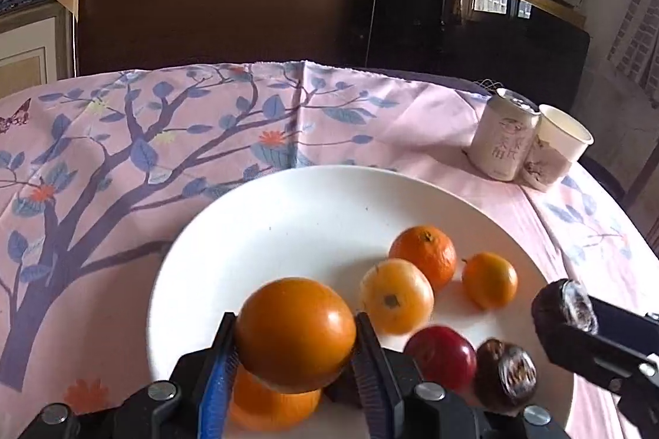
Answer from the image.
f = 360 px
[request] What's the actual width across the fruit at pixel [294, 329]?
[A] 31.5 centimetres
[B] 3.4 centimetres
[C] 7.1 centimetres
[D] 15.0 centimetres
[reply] [B]
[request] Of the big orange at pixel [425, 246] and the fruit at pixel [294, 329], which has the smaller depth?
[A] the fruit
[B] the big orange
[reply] [A]
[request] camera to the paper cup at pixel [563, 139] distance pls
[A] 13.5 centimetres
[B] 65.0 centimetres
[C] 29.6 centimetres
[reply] [C]
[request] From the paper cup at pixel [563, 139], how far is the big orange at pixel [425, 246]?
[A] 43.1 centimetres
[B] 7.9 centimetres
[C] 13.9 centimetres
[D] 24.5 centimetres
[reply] [D]
